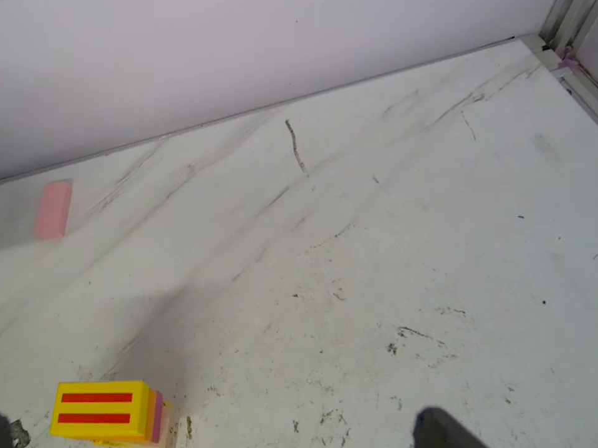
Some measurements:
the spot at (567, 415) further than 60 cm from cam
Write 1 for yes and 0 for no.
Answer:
0
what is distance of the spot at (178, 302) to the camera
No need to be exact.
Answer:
About 39 cm.
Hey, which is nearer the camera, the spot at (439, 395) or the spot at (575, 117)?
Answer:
The spot at (439, 395).
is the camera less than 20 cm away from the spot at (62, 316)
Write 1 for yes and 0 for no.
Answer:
0
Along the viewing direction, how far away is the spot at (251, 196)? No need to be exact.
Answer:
About 44 cm.
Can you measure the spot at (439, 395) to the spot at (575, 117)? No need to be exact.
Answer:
About 30 cm.
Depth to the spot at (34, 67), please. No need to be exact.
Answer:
About 38 cm.
